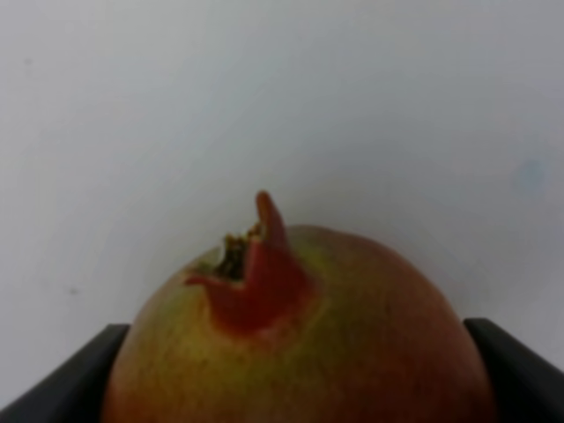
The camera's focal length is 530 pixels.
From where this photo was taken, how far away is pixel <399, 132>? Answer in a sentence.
Pixel <399, 132> appears at a camera distance of 12.4 centimeters.
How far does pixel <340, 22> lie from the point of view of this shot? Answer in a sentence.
Pixel <340, 22> is at a depth of 11.3 centimeters.
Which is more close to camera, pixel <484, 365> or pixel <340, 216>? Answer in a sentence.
Comparing pixel <484, 365> with pixel <340, 216>, the nearer to the camera is pixel <484, 365>.
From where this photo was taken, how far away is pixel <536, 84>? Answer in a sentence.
The distance between the camera and pixel <536, 84> comes out to 12.1 centimeters.
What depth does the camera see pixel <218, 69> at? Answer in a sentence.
The distance between the camera and pixel <218, 69> comes out to 11.5 centimeters.
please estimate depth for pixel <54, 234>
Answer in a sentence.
In camera coordinates, pixel <54, 234> has a depth of 12.8 centimeters.
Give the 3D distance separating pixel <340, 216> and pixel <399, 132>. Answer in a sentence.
A straight line from pixel <340, 216> to pixel <399, 132> would be 2.4 centimeters long.
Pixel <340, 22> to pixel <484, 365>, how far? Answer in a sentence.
Going straight from pixel <340, 22> to pixel <484, 365> covers 7.4 centimeters.
